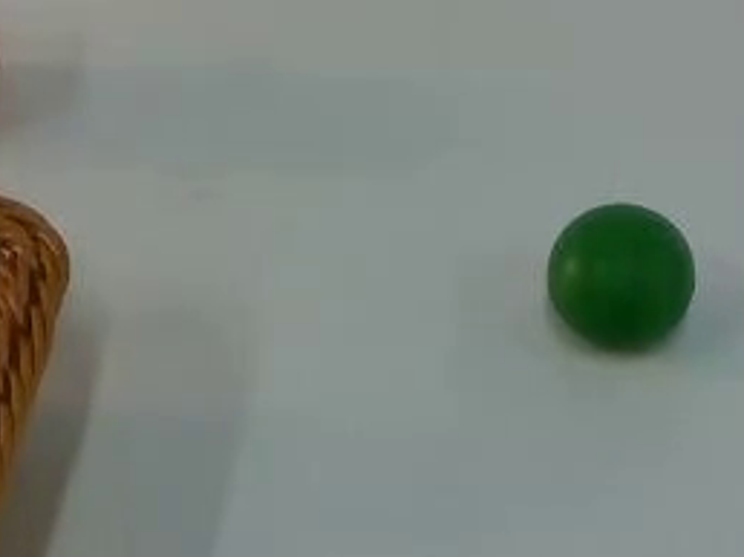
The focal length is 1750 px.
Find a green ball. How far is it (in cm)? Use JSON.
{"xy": [624, 278], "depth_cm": 51.4}
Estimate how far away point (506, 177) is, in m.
0.597
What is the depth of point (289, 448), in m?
0.524
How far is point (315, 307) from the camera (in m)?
0.562
